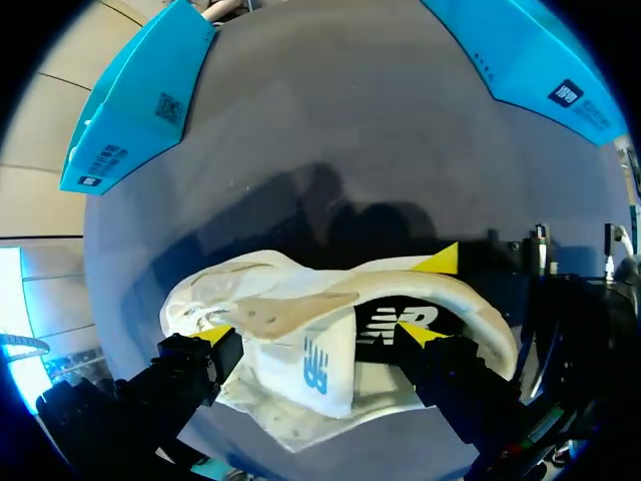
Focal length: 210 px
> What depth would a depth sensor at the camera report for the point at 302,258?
Roughly 19 cm
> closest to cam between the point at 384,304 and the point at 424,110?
The point at 384,304
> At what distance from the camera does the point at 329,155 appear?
Roughly 18 cm
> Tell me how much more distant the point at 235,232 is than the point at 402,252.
Roughly 3 cm
